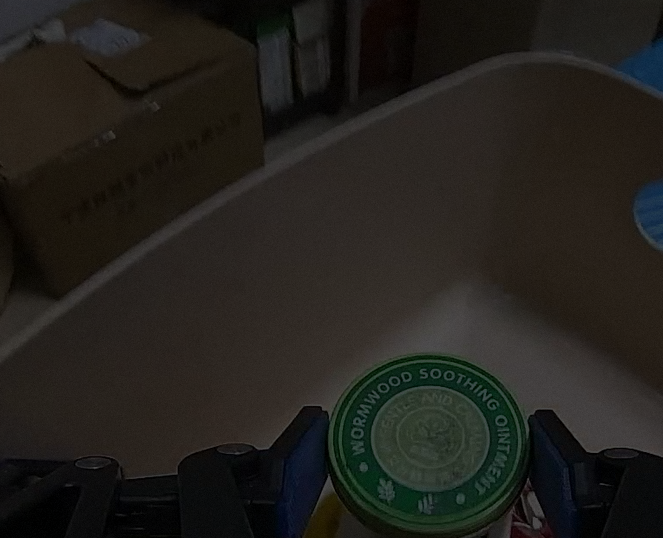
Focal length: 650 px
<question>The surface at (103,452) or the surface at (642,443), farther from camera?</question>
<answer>The surface at (642,443)</answer>
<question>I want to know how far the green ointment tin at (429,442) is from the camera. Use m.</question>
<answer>0.121 metres</answer>
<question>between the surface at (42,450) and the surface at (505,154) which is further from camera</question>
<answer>The surface at (505,154)</answer>
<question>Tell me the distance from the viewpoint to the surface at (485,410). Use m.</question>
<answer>0.124 metres</answer>
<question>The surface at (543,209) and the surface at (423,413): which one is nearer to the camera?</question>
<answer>The surface at (423,413)</answer>
